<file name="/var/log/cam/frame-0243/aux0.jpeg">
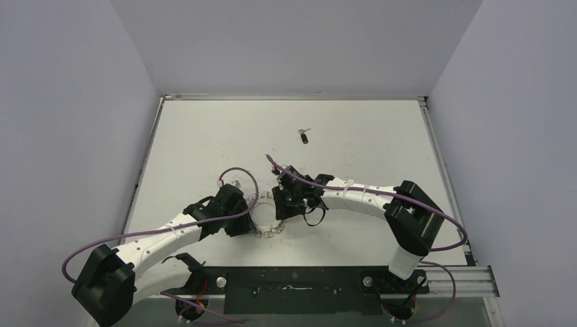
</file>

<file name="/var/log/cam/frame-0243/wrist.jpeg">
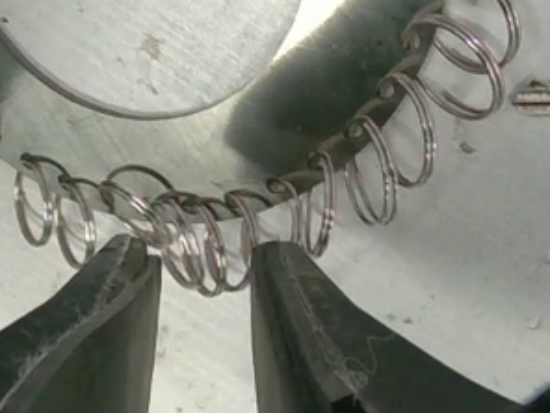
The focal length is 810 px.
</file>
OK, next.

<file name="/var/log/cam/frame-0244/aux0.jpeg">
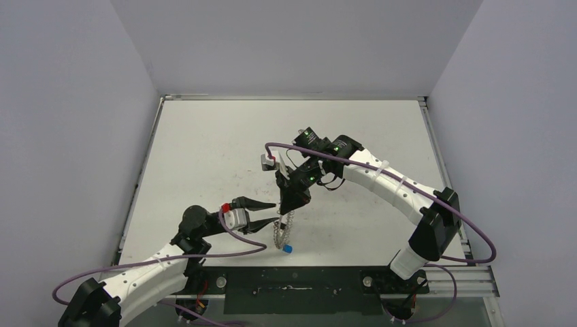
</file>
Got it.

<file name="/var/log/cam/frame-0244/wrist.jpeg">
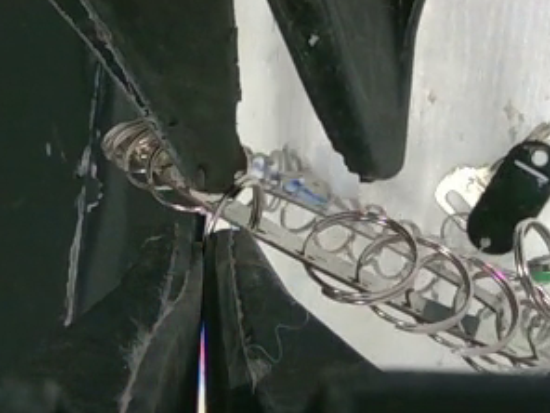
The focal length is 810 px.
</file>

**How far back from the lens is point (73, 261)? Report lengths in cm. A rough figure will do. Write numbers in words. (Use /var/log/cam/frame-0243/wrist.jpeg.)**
Twenty-two centimetres.

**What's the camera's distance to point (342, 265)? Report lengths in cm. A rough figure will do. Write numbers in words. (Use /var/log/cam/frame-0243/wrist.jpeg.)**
Nineteen centimetres.

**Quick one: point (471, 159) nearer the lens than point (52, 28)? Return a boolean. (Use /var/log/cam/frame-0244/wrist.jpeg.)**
True

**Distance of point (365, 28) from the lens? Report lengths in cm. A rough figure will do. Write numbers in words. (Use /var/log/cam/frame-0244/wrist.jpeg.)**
Fourteen centimetres.

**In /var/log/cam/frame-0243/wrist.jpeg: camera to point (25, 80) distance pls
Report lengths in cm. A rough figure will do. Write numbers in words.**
Nineteen centimetres.

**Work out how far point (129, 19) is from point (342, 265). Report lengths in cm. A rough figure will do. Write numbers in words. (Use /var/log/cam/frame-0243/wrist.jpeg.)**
Seven centimetres.

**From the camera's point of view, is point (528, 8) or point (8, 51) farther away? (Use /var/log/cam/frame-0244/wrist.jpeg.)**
Point (8, 51).

